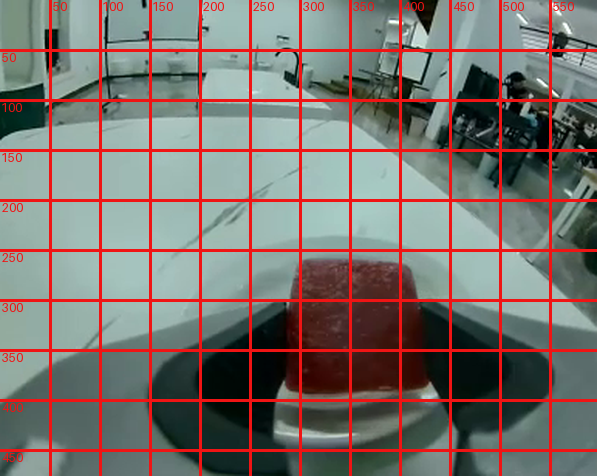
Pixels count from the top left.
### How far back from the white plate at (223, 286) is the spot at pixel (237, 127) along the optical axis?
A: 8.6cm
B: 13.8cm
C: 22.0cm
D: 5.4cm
C

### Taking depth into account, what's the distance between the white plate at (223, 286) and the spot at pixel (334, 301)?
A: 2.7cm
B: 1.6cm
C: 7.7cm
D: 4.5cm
C

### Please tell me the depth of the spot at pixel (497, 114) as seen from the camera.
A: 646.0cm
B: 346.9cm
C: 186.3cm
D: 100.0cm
C

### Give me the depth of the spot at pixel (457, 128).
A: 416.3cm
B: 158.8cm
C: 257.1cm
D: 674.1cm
C

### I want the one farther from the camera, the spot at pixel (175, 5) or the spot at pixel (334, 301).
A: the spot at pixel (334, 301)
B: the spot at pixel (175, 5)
B

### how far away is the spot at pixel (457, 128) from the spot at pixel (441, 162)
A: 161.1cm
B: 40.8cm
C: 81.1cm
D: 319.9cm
C

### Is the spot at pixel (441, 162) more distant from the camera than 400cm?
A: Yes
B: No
B

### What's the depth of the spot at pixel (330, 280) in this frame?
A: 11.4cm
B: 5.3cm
A

